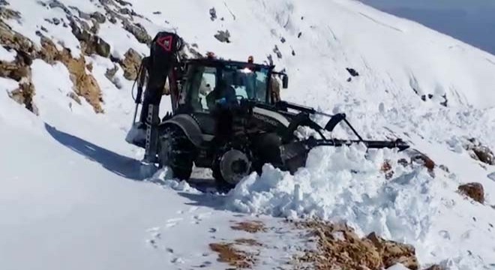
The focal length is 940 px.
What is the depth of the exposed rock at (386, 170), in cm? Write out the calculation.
Edges: (383, 163), (392, 177)
Actual size ≈ 28.6 cm
Size in pixels = sqrt((392 - 383)^2 + (177 - 163)^2) = 17 px
Depth = focal length * actual size / size in pixels = 940 * 28.6 / 17 = 1581.4 cm
